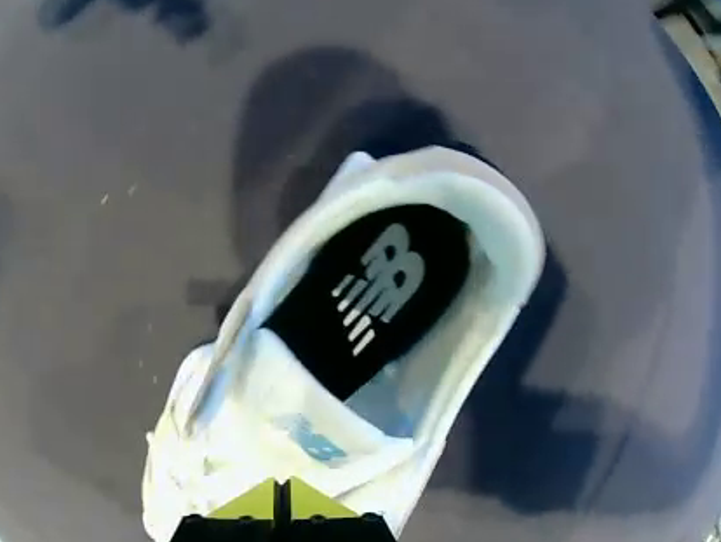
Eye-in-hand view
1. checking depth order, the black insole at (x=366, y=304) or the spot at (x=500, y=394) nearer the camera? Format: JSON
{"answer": "black insole at (x=366, y=304)"}
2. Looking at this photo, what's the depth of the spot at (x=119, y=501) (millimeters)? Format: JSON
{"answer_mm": 212}
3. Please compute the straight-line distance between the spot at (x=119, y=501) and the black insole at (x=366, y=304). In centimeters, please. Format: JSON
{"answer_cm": 27}
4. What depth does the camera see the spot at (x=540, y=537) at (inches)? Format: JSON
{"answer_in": 10}
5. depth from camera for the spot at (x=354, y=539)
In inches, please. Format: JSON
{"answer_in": 3}
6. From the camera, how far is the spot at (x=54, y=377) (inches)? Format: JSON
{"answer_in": 8}
